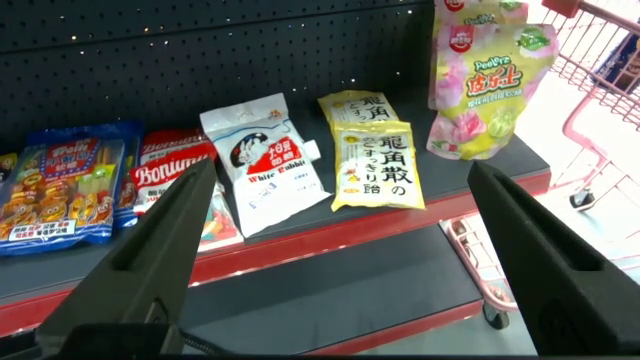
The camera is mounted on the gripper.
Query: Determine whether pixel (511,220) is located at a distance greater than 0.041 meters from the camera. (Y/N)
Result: Y
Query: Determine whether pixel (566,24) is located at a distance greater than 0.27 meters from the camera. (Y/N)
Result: Y
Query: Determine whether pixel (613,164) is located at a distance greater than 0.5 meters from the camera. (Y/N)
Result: Y
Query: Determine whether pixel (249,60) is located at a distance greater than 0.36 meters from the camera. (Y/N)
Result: Y
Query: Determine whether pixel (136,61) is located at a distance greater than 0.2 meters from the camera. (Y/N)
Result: Y
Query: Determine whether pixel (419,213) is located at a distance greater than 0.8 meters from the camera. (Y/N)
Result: N
